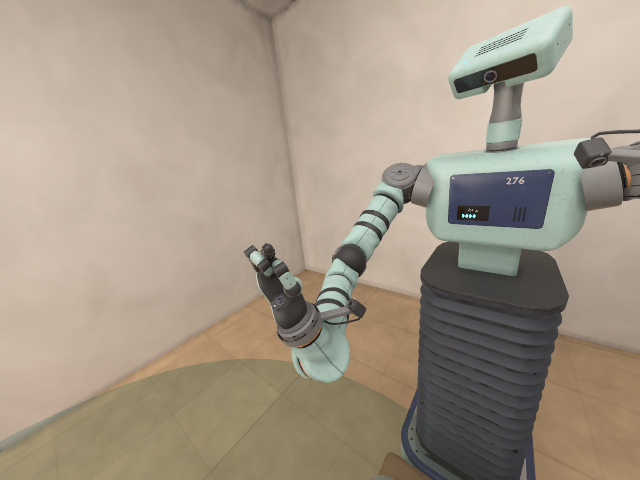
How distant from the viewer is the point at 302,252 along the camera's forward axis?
2.944 m

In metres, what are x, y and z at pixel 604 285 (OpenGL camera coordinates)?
(1.724, -0.276, -1.368)

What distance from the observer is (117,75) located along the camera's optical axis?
1410mm

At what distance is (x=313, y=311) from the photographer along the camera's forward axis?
12.16 inches

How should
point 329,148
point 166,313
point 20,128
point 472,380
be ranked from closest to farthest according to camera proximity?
point 472,380
point 20,128
point 166,313
point 329,148

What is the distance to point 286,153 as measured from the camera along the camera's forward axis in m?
2.548

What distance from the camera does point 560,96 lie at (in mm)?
1251

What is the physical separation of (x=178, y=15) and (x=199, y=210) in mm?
1392

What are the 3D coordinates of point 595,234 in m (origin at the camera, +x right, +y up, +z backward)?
(1.620, 0.032, -1.327)

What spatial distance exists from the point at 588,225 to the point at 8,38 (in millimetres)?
3238

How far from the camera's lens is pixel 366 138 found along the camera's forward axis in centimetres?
198.9

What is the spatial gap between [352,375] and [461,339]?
102.9 cm

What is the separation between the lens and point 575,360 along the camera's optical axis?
1370mm

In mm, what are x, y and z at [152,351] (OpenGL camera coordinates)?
(-1281, -853, -1727)

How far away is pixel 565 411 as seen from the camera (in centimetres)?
111.9

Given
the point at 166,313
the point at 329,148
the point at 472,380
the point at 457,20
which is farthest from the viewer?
the point at 329,148

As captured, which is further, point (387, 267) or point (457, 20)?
point (387, 267)

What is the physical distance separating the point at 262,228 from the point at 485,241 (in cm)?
210.0

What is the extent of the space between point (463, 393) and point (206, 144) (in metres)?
2.201

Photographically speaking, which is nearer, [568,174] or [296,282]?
[296,282]

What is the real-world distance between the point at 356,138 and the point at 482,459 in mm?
2098

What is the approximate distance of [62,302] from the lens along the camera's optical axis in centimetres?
133.4

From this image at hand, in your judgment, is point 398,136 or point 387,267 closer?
point 398,136
